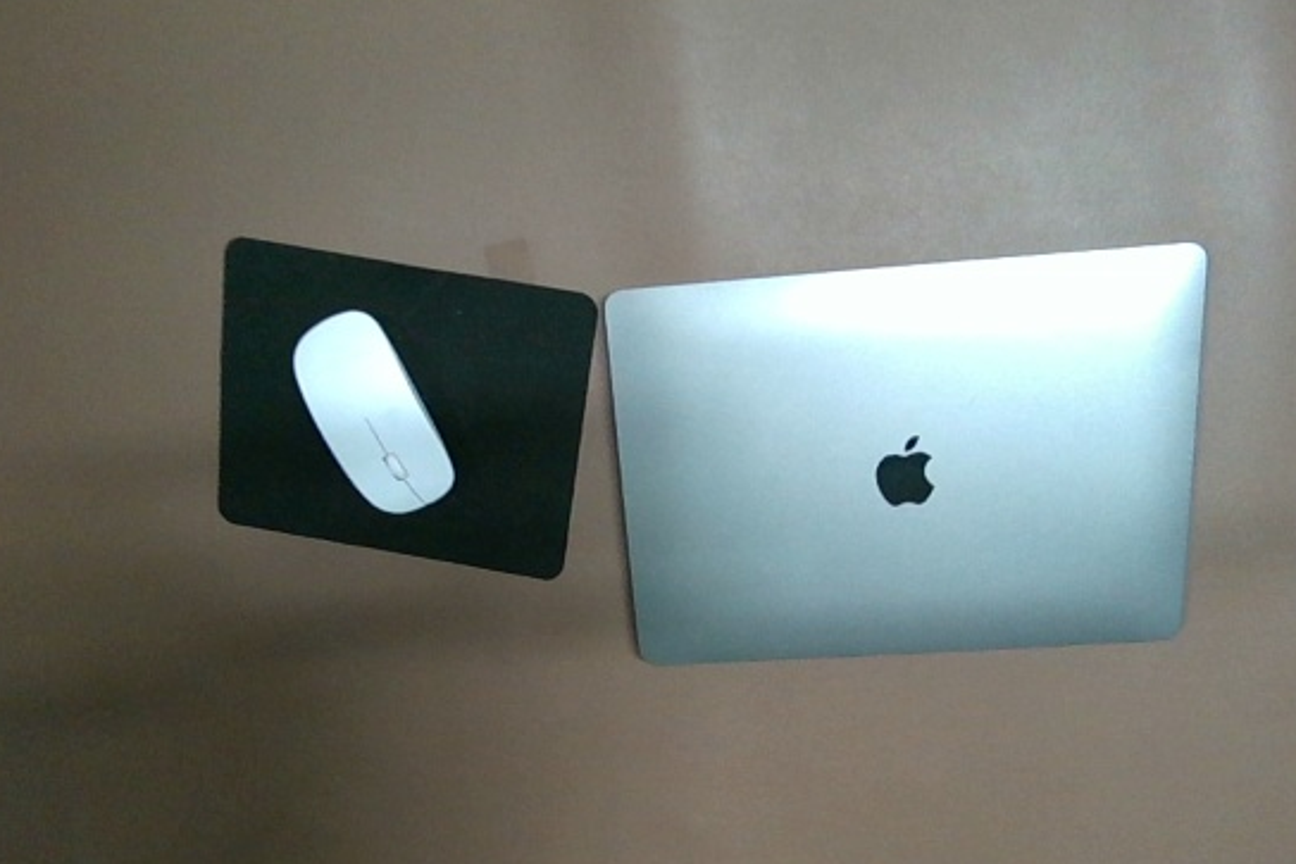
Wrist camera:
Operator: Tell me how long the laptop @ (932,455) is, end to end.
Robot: 30.4 cm
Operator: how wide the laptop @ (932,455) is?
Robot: 21.0 cm
